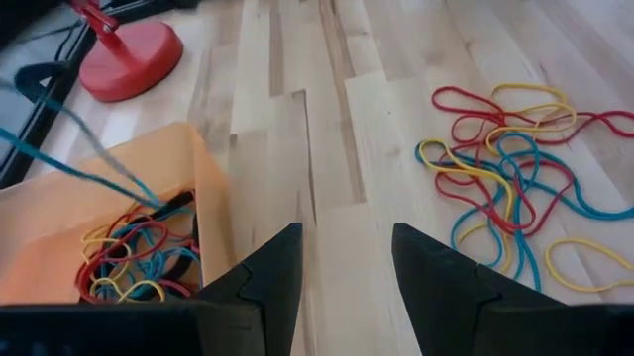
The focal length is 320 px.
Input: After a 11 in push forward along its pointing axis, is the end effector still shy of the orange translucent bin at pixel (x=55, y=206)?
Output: no
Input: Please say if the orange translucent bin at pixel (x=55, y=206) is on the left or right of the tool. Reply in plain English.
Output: The lateral correction needed for the orange translucent bin at pixel (x=55, y=206) is to the left.
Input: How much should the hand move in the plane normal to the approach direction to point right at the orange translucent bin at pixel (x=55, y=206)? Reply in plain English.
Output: To line the gripper up with the orange translucent bin at pixel (x=55, y=206) in its own frame, it should move 10.3 in left and 2.8 in down.
